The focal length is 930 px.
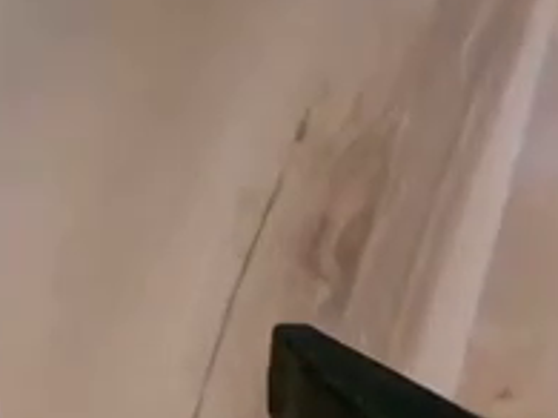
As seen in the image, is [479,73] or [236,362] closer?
[236,362]

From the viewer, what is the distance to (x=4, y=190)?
22.5 cm

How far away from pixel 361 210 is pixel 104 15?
0.095 metres

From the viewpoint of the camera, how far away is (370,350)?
0.921 ft

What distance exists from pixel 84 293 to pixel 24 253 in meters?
0.019

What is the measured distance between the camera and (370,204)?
28.7 cm

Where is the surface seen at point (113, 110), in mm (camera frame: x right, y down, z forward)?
(-44, -26, 244)

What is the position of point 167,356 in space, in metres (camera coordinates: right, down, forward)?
(-0.030, 0.039, 0.245)

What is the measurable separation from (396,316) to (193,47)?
0.324 ft

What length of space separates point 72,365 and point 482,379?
13.2cm

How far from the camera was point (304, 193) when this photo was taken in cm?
27.5

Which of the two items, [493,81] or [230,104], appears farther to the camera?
[493,81]

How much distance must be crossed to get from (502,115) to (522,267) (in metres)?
0.048

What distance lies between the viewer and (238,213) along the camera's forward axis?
0.262m

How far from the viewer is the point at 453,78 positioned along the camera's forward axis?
310 millimetres

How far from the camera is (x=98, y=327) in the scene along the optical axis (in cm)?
23.5

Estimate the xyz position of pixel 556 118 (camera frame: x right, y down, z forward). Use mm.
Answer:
(87, -29, 332)

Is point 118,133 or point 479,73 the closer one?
point 118,133

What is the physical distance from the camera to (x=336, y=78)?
285 millimetres

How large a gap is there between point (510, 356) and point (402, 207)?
59mm

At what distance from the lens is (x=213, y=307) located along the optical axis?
0.254m
